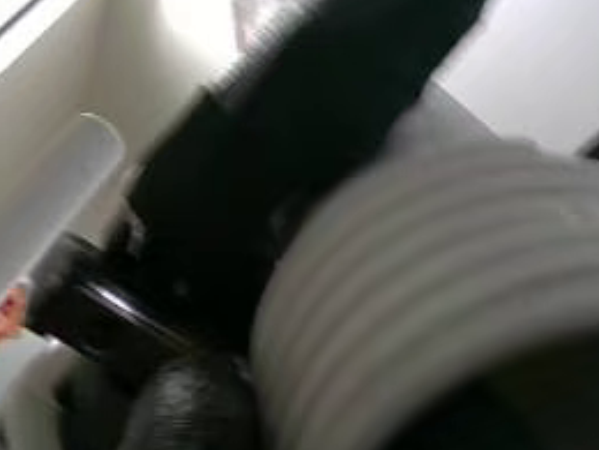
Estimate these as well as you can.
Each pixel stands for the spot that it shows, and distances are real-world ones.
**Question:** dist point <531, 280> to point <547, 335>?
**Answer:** 0.2 inches

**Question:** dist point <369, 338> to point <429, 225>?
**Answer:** 0.5 inches

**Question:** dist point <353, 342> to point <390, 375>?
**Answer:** 0.2 inches

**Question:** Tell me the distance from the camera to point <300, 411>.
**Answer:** 3.0 inches

